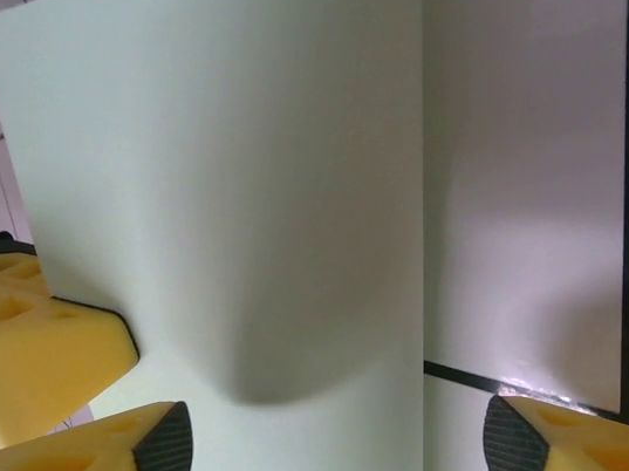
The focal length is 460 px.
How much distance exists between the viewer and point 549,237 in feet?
0.298

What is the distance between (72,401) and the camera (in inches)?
4.47

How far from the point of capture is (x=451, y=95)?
3.90 inches

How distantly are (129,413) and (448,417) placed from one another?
8.0cm

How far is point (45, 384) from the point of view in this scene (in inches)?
4.34

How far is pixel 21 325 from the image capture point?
0.110 meters

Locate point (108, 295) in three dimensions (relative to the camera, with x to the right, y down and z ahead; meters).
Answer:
(-0.053, 0.015, 0.119)

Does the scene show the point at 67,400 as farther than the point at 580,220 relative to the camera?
Yes

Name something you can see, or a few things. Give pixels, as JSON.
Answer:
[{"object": "bulging sheet", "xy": [234, 200]}]

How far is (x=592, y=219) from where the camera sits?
0.084 meters

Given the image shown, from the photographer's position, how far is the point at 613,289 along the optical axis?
0.277ft

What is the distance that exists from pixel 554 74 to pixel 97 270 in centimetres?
10.9

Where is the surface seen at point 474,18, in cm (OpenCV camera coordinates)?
(3.2, -4.3, 9.2)

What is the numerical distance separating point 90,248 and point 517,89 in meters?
0.101

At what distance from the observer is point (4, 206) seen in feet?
1.494

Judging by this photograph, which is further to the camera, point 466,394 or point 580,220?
point 466,394

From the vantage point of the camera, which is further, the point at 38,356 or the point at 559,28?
the point at 38,356

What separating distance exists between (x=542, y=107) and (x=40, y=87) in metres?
0.105
